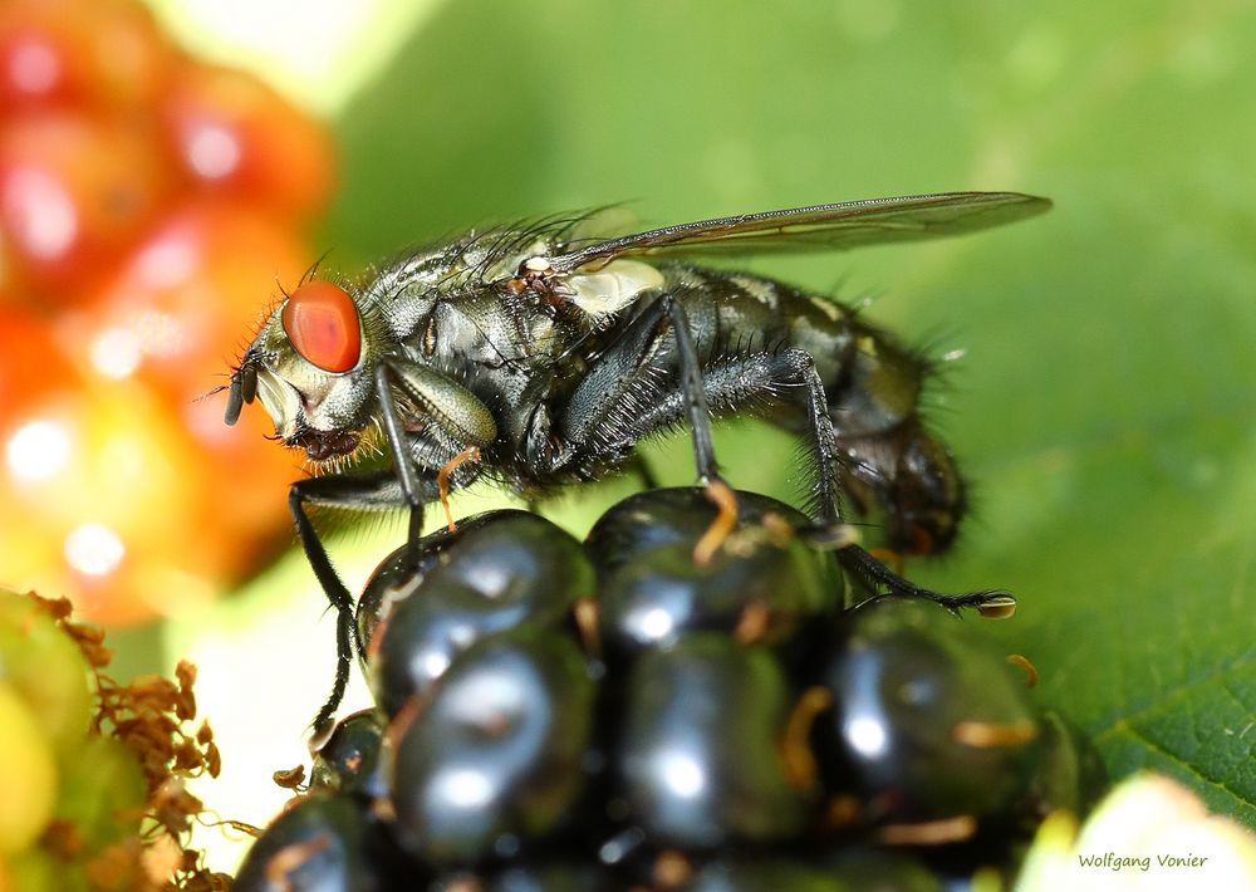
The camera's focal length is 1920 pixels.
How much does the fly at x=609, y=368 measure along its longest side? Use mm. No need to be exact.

13 mm, roughly.

